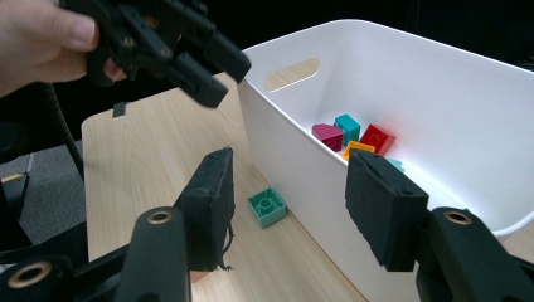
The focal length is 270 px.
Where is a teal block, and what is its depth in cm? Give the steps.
Position in the image: (267, 206)
Edges: (260, 193), (275, 221)
Span in the image = sqrt((275 - 260)^2 + (221 - 193)^2) = 32 px
Physical span: about 3.5 cm
Distance = focal length * physical span / span in the image = 270 * 3.5 / 32 = 29.5 cm
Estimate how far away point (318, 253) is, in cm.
27.2
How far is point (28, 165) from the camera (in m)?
1.324
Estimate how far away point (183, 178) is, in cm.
36.3
